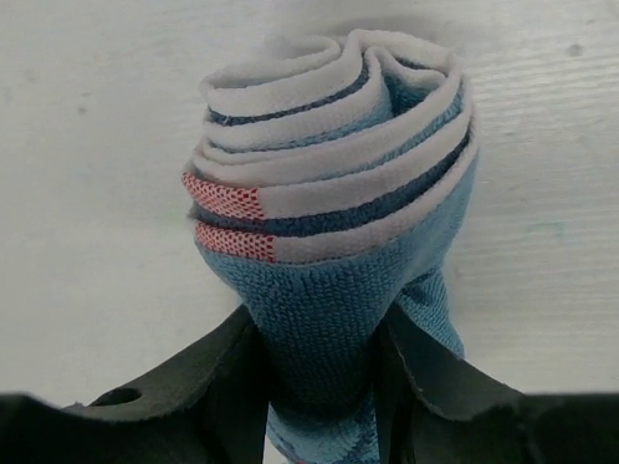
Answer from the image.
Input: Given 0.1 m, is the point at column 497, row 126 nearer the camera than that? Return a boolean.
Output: False
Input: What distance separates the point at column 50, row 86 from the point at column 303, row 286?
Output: 122 mm
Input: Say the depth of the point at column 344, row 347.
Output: 117 mm
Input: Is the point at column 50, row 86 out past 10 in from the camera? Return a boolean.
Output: False
